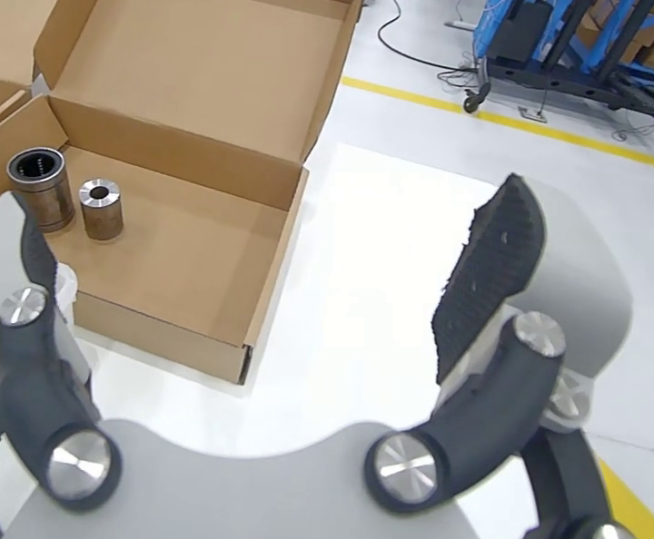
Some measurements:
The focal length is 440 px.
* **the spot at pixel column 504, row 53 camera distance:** 191.8 centimetres.
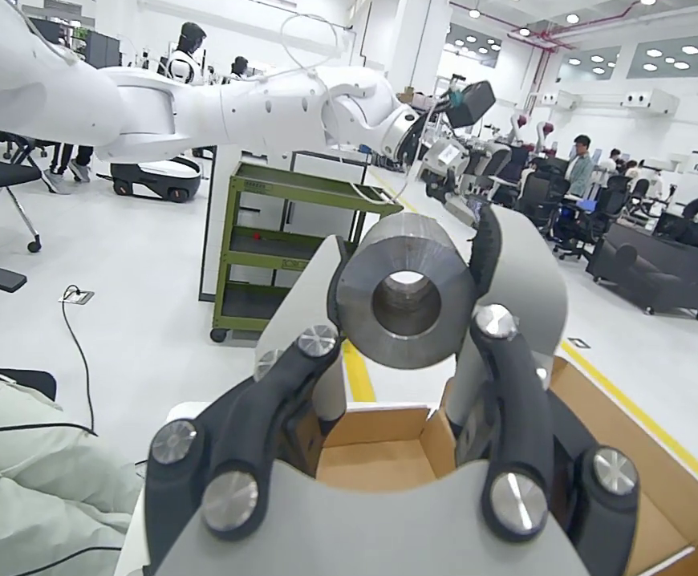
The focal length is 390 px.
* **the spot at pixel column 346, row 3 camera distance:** 560.5 centimetres.
